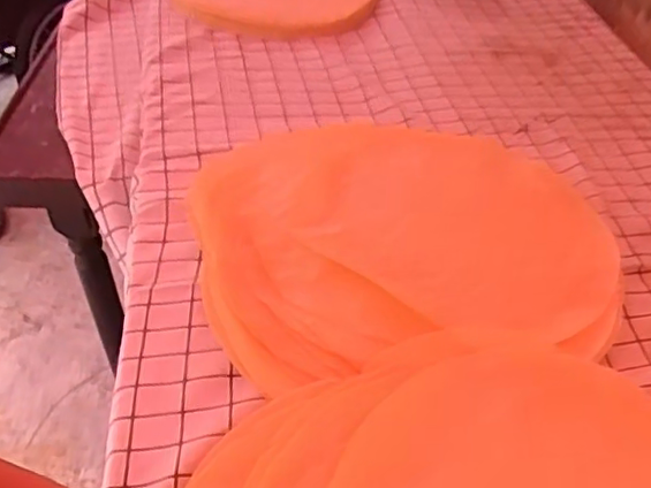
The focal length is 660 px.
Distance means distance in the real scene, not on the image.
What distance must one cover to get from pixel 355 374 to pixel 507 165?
0.399 metres

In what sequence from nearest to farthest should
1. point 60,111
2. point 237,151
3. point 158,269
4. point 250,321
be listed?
1. point 250,321
2. point 158,269
3. point 237,151
4. point 60,111

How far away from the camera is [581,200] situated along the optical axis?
2.634 ft

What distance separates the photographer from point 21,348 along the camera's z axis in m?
1.676

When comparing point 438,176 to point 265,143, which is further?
point 265,143

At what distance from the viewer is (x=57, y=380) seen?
5.303 ft

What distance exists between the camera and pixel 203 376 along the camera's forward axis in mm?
609

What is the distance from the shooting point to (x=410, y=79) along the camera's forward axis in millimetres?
1053

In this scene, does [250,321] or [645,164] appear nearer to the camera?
[250,321]

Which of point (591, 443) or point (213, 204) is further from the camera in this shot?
point (213, 204)

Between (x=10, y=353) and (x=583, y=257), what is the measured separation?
144.9 centimetres

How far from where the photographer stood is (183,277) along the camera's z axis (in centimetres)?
71.0

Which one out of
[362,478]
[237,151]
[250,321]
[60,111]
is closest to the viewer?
[362,478]

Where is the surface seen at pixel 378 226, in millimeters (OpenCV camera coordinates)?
(60, -18, 731)

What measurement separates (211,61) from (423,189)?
48.4cm

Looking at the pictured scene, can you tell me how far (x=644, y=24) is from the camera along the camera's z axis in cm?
130.8

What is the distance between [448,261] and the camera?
675mm

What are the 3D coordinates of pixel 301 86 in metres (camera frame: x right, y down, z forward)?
(-0.032, -0.230, 1.034)

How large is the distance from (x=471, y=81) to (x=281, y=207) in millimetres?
454

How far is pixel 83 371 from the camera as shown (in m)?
1.593

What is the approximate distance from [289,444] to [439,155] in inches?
17.17

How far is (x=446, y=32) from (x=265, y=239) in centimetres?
63.5

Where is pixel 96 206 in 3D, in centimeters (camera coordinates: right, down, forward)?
(-29.2, -4.4, 90.1)
